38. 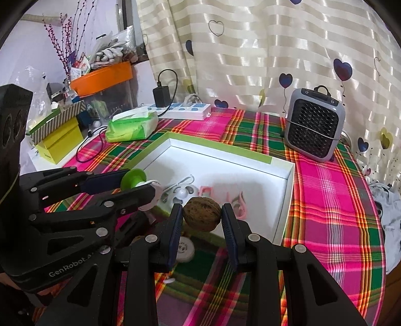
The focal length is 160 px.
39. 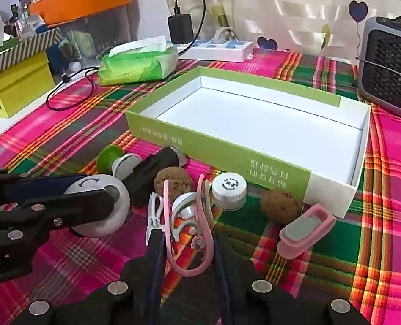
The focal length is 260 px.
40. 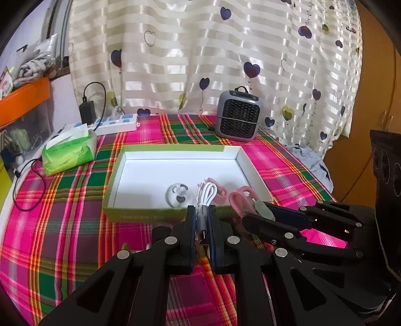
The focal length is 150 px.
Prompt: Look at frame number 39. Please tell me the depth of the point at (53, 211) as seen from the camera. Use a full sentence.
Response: Along the camera's viewing axis, the point at (53, 211) is 11.7 cm out.

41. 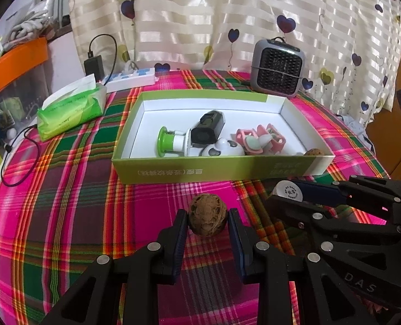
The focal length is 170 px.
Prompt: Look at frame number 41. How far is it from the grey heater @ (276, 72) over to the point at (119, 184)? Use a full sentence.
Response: The distance from the grey heater @ (276, 72) to the point at (119, 184) is 36.1 cm.

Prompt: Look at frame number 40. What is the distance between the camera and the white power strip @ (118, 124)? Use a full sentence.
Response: The camera sees the white power strip @ (118, 124) at a depth of 36.5 cm.

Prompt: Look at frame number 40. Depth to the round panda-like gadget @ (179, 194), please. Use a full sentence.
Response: In camera coordinates, the round panda-like gadget @ (179, 194) has a depth of 21.5 cm.

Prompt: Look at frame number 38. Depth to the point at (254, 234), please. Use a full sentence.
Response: Measured from the camera, the point at (254, 234) is 7.7 cm away.

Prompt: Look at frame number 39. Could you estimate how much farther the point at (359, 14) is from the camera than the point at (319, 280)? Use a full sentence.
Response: The difference in camera distance, the point at (359, 14) minus the point at (319, 280), is 22.2 cm.

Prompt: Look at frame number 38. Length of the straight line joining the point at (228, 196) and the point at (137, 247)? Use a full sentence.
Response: The distance of the point at (228, 196) from the point at (137, 247) is about 14.8 cm.

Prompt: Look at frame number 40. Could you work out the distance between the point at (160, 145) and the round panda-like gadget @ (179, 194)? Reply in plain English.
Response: Straight-line distance, the point at (160, 145) to the round panda-like gadget @ (179, 194): 11.6 cm.

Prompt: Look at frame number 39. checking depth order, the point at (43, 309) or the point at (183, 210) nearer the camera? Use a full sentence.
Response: Of the point at (43, 309) and the point at (183, 210), the shallower in depth is the point at (43, 309).

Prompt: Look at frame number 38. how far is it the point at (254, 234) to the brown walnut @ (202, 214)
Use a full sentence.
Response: Between the point at (254, 234) and the brown walnut @ (202, 214), the distance is 4.2 cm.

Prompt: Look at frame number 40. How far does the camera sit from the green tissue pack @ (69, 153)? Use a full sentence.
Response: The green tissue pack @ (69, 153) appears at a camera distance of 23.3 cm.

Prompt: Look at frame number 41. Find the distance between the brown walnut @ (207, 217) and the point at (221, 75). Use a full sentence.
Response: The actual distance between the brown walnut @ (207, 217) and the point at (221, 75) is close to 42.9 cm.

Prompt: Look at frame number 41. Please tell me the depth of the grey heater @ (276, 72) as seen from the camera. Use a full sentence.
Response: From where the picture was taken, the grey heater @ (276, 72) is about 30.6 cm away.

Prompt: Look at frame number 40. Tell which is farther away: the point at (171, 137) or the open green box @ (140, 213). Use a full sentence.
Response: Between the point at (171, 137) and the open green box @ (140, 213), the greater distance from the camera belongs to the point at (171, 137).

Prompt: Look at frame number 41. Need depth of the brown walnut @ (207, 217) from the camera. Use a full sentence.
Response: Measured from the camera, the brown walnut @ (207, 217) is 10.5 cm away.

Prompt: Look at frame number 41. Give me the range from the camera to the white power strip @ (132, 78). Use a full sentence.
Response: From where the picture was taken, the white power strip @ (132, 78) is about 33.3 cm away.

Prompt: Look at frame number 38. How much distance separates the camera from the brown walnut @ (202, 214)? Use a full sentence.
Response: Looking through the camera, the brown walnut @ (202, 214) is about 10.7 cm away.

